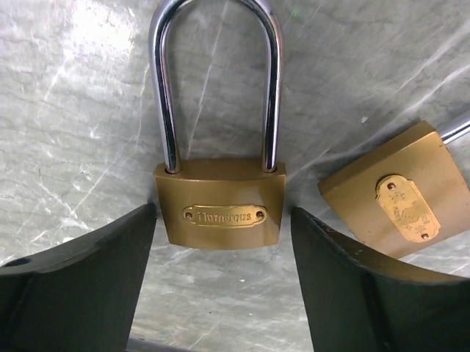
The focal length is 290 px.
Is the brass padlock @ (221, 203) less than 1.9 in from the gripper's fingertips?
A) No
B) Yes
B
